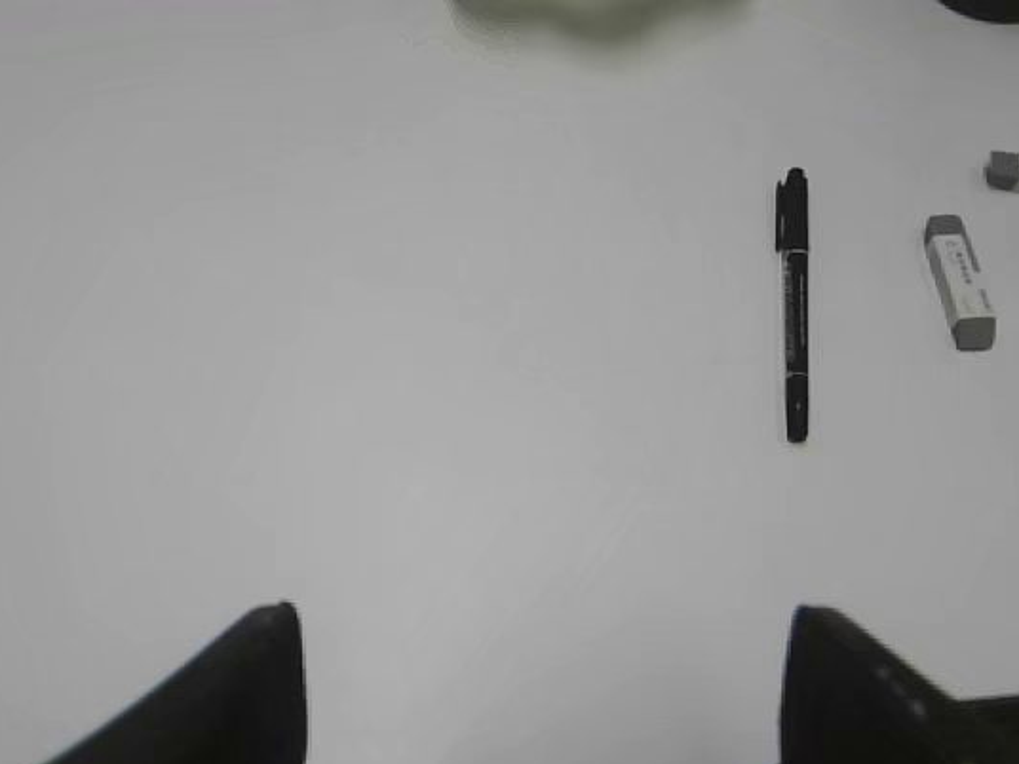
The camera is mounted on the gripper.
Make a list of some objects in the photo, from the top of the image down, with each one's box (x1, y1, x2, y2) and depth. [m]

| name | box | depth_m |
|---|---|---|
| black marker pen | [776, 167, 810, 443] | 0.433 |
| gray small box | [924, 215, 996, 352] | 0.416 |

